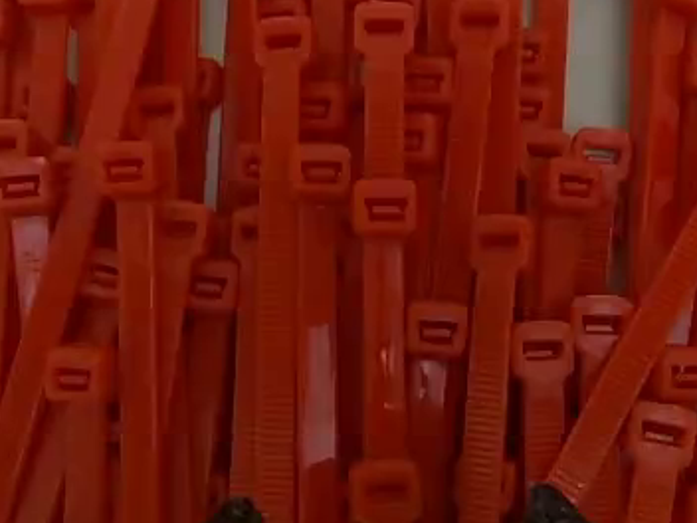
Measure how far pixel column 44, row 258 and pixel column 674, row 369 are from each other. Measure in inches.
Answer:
3.8 in
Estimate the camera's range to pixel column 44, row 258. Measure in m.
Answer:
0.120 m
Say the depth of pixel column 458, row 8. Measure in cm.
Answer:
12.0 cm
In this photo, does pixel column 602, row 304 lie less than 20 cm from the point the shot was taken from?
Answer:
Yes
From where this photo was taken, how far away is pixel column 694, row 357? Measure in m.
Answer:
0.111 m
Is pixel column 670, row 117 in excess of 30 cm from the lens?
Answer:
No
